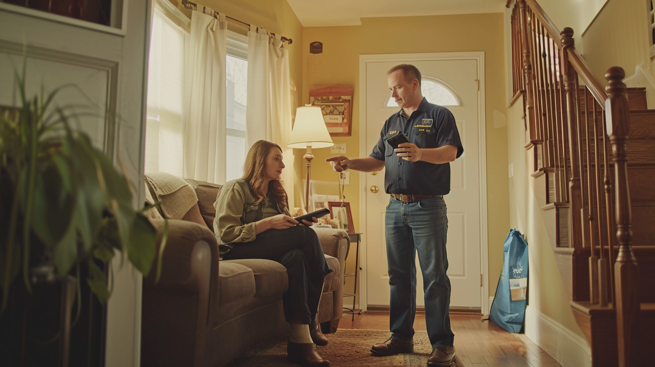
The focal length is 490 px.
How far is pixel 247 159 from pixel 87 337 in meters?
1.44

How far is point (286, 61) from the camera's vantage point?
13.0ft

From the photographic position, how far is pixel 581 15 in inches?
144

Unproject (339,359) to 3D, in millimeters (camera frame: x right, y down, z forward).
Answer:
(57, 835, 2322)

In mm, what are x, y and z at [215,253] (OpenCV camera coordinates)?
(-386, 242, 1679)

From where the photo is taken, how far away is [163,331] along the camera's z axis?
1.61 meters

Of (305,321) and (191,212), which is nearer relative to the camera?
(305,321)

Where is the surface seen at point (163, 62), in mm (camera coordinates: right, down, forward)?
(-931, -688, 2773)

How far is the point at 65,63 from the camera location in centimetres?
125

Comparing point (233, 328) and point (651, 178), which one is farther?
point (651, 178)

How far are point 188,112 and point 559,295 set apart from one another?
2324 millimetres

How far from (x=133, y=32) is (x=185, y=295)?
825 millimetres

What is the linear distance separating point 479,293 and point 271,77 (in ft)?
8.08

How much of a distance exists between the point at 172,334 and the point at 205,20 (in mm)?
2168

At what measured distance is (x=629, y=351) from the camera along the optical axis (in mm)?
1697

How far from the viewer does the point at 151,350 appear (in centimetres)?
161

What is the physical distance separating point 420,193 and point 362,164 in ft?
1.40

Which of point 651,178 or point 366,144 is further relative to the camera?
point 366,144

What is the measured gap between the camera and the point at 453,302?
4109mm

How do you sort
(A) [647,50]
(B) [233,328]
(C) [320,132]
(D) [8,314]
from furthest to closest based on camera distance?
1. (C) [320,132]
2. (A) [647,50]
3. (B) [233,328]
4. (D) [8,314]

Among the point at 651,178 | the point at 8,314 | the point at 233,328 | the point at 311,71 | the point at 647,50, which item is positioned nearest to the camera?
the point at 8,314

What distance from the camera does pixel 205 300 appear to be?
1.62 meters

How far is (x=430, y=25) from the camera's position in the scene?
14.4 ft
